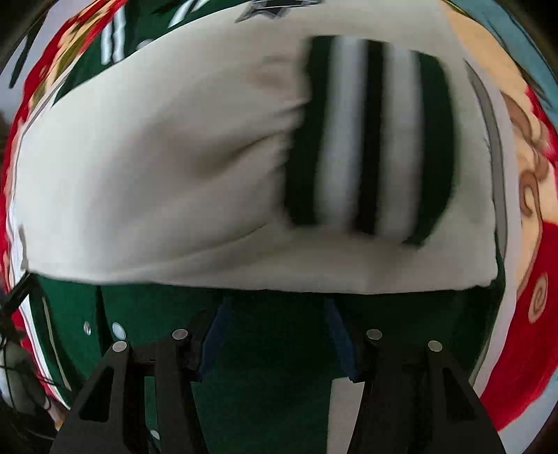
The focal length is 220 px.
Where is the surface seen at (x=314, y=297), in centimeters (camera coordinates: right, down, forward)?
(1.9, 3.1, 10.7)

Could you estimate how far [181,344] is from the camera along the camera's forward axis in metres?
0.070

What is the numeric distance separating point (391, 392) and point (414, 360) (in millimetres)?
21

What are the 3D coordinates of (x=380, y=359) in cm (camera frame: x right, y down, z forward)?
(3.7, 4.4, 6.1)

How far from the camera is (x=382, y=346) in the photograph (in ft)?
0.220

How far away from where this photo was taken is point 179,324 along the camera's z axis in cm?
11.1

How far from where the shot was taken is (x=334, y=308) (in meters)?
0.096

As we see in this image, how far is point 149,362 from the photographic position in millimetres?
60

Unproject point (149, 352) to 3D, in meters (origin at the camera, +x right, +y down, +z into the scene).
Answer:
(-0.051, 0.046, 0.065)

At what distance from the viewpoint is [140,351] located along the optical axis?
2.56 inches

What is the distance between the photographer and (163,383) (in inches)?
1.93

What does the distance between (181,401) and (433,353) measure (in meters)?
0.089

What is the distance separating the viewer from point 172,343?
0.069m

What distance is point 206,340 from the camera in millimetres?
74
